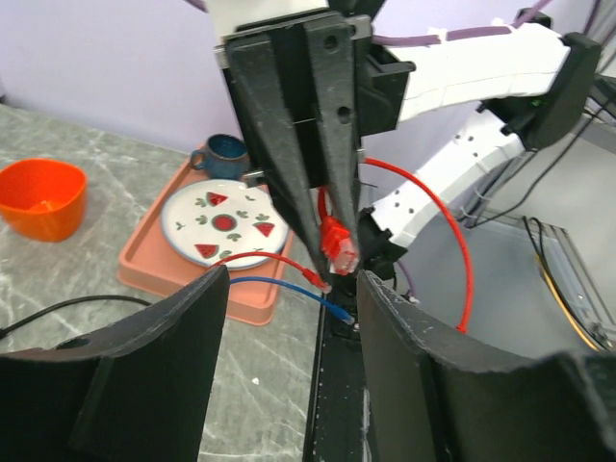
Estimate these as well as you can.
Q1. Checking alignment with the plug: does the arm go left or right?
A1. right

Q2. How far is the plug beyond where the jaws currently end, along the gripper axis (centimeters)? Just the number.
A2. 2.3

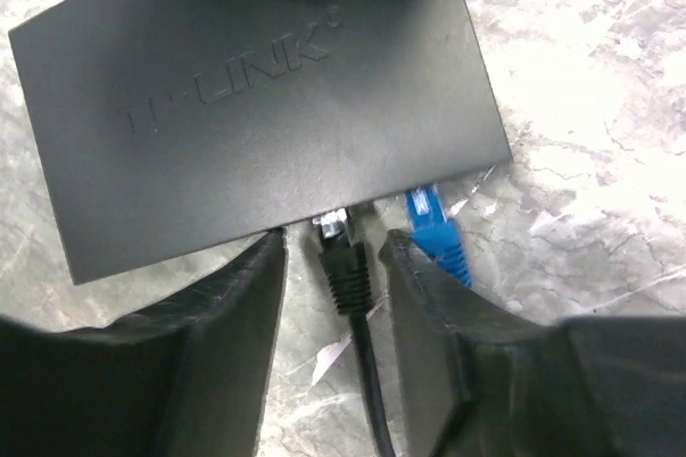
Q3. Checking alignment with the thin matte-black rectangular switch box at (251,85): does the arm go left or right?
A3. left

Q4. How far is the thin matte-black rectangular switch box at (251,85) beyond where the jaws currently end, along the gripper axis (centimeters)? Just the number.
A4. 3.0

